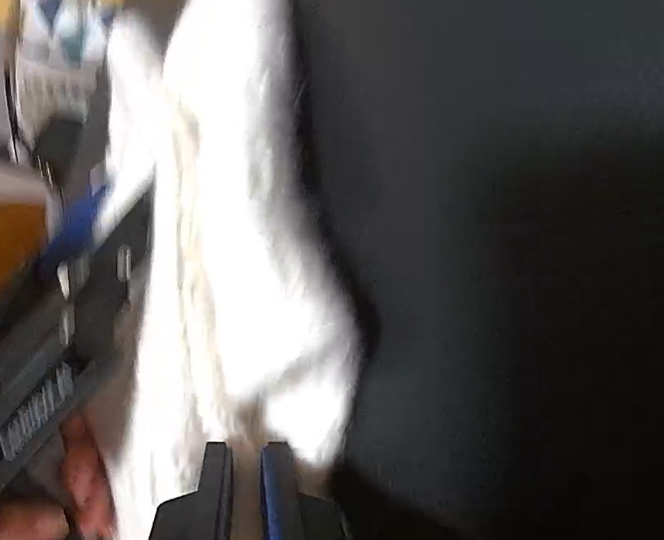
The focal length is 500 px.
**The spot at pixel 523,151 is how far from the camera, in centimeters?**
7.5

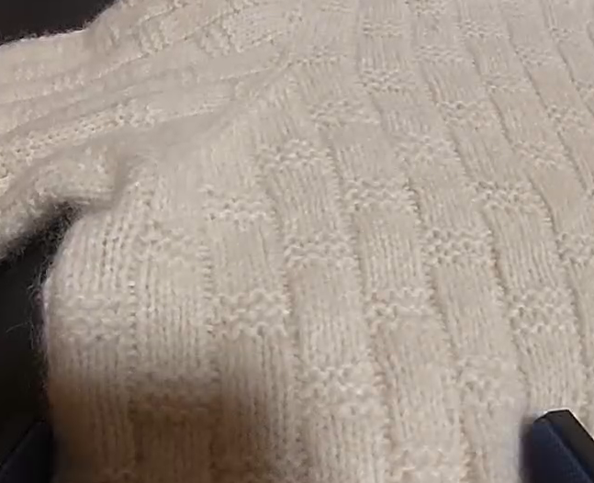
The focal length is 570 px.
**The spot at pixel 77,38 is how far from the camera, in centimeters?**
20.1

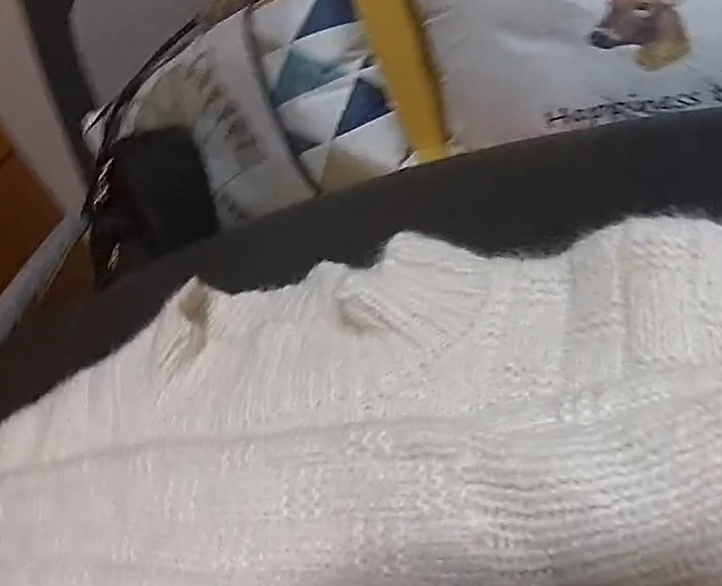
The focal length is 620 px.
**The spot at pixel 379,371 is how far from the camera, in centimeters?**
18.9

